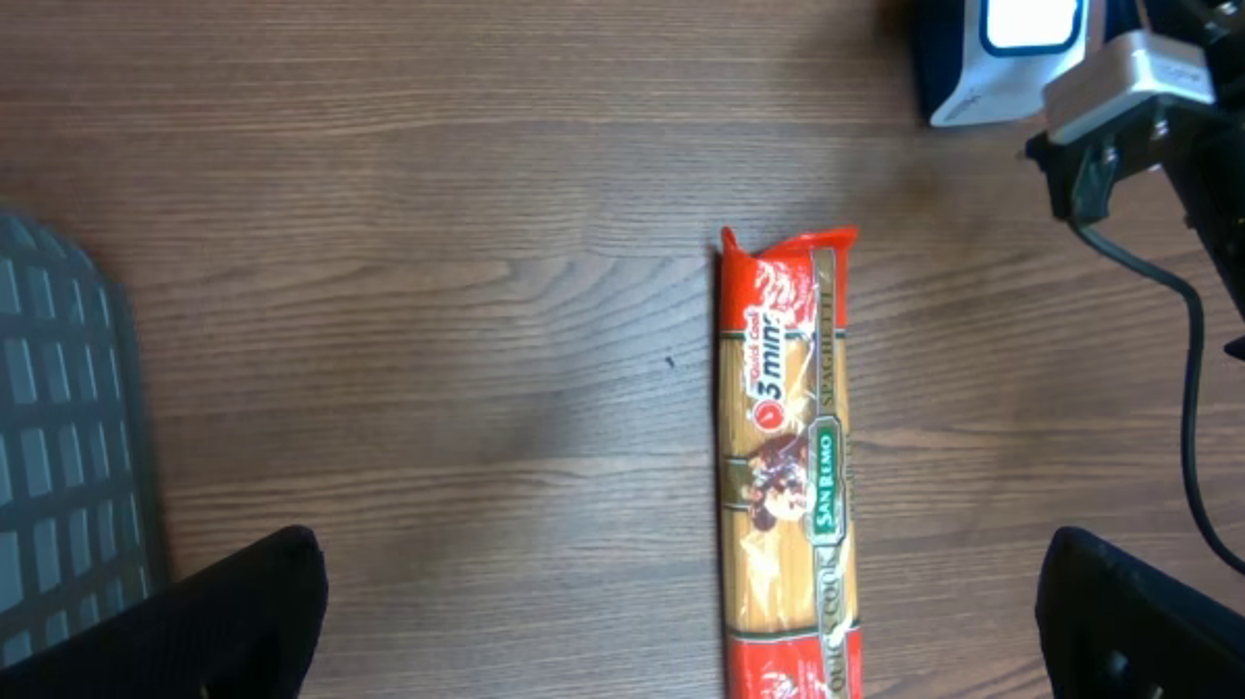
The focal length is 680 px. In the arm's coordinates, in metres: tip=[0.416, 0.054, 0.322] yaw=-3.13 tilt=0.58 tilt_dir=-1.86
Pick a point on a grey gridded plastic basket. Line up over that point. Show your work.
Grey gridded plastic basket: at (80, 521)
Spot straight below the gripper: (562, 431)
Error right in the picture ≈ -0.207 m
Error up in the picture ≈ -0.033 m
Picture right, in the arm's axes = (cos(yaw), sin(yaw)) = (cos(-3.13), sin(-3.13)) = (-1.000, -0.012)
Picture up, in the arm's axes = (-sin(yaw), cos(yaw)) = (0.012, -1.000)
Move = error right × picture right + error up × picture up = -0.207 × (-1.000, -0.012) + (-0.033) × (0.012, -1.000) = (0.207, 0.035) m
New position = tip + move = (0.416, 0.054) + (0.207, 0.035) = (0.623, 0.089) m
Distance to move = √(0.207² + 0.035²) = 0.210 m
Lined up to begin with (within 0.02 m)? 0.210 ≥ 0.02, so no
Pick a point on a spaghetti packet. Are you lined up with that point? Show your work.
Spaghetti packet: at (786, 529)
Spot straight below the gripper: (562, 431)
Error right in the picture ≈ 0.132 m
Error up in the picture ≈ -0.057 m
Picture right, in the arm's axes = (cos(yaw), sin(yaw)) = (cos(-3.13), sin(-3.13)) = (-1.000, -0.012)
Picture up, in the arm's axes = (-sin(yaw), cos(yaw)) = (0.012, -1.000)
Move = error right × picture right + error up × picture up = 0.132 × (-1.000, -0.012) + (-0.057) × (0.012, -1.000) = (-0.133, 0.055) m
New position = tip + move = (0.416, 0.054) + (-0.133, 0.055) = (0.283, 0.109) m
Distance to move = √((-0.133)² + 0.055²) = 0.144 m
Lined up (within 0.02 m)? 0.144 ≥ 0.02, so no
